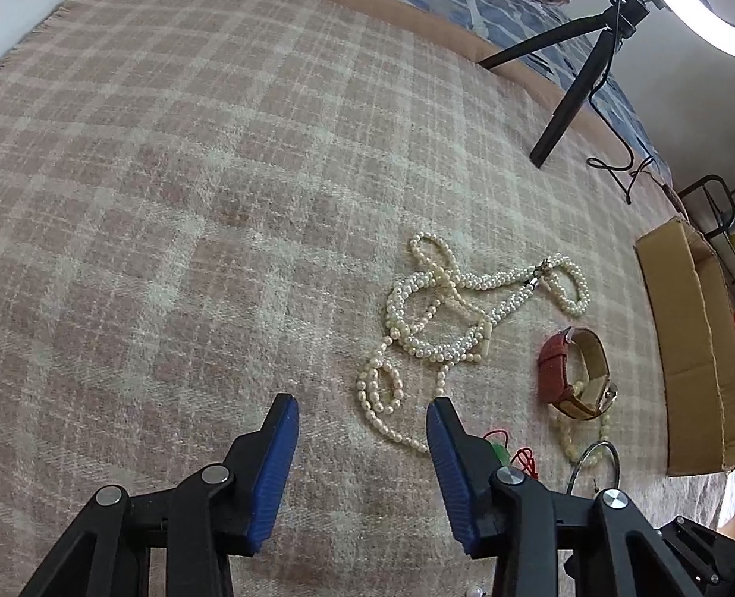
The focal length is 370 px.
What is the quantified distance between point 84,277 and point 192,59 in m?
0.163

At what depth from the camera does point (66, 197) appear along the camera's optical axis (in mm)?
129

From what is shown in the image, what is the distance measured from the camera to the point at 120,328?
125 mm

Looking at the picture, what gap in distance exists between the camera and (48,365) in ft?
0.351

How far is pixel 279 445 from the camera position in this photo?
0.092 metres

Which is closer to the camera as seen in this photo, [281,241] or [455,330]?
[281,241]

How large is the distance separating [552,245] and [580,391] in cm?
10.9

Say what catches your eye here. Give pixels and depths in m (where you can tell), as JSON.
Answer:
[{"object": "brown-strapped watch", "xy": [575, 374], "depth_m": 0.214}, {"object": "pearl necklace", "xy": [448, 318]}, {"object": "cardboard box", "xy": [691, 342]}]

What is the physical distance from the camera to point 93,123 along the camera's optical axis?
0.146 meters

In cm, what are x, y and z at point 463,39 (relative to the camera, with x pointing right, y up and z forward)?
(11.1, 29.8, 33.4)

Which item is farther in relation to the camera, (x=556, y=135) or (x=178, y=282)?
(x=556, y=135)

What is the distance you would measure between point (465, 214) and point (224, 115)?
0.157 metres

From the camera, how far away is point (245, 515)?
6.5 centimetres

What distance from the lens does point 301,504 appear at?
131 millimetres

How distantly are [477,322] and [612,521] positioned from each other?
0.142 m

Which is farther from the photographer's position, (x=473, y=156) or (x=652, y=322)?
(x=652, y=322)

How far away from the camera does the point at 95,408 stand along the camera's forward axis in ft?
0.365

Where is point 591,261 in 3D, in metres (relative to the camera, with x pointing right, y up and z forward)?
(0.189, 0.033, 0.266)
